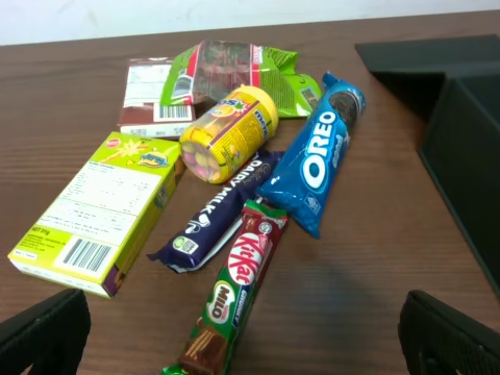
When adding a border on one side to centre the yellow-green snack box at (77,249), which side is left without a border, right or left?
A. right
B. left
A.
Which side of the yellow-green snack box at (77,249) do I nudge, right or left, so it ends up closer to the middle of the image?
A. left
B. right
A.
